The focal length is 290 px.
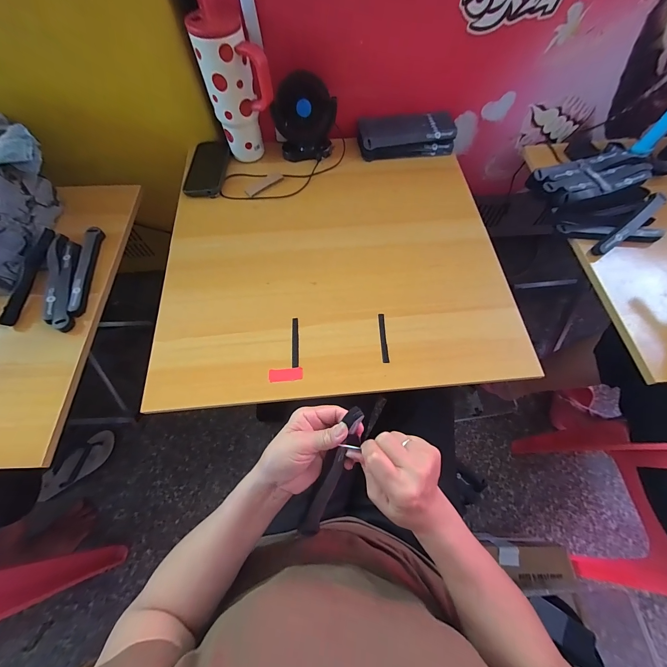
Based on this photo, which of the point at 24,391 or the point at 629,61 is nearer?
the point at 24,391

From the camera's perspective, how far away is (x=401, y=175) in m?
0.597

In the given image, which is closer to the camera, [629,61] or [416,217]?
[416,217]

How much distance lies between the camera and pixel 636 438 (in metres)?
0.589

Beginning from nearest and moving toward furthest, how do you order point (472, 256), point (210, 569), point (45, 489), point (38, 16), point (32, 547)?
point (210, 569) < point (472, 256) < point (38, 16) < point (32, 547) < point (45, 489)

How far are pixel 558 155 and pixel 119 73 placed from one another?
1.051 m

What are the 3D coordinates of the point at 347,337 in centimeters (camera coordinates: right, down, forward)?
(2.3, 0.7, 46.8)

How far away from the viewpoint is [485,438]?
93.6 cm

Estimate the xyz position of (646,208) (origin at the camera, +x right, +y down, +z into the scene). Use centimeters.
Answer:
(62.4, -24.8, 57.7)

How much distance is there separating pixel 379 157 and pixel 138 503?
1142mm

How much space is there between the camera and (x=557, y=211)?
23.31 inches

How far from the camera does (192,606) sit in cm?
30.5

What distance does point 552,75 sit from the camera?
0.613 meters

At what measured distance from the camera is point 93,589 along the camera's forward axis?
80.0 cm

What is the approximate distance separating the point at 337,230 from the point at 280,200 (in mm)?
150

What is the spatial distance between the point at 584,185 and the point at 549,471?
813 millimetres

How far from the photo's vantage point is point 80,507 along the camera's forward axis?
851 millimetres

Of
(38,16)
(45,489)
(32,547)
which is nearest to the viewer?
(38,16)

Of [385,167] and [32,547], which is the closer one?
[385,167]

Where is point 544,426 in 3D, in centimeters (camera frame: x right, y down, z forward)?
(70.3, 31.2, 96.1)

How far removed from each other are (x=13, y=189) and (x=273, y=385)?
625 millimetres

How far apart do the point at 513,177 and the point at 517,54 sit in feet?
1.027

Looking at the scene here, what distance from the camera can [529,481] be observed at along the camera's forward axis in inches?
34.94
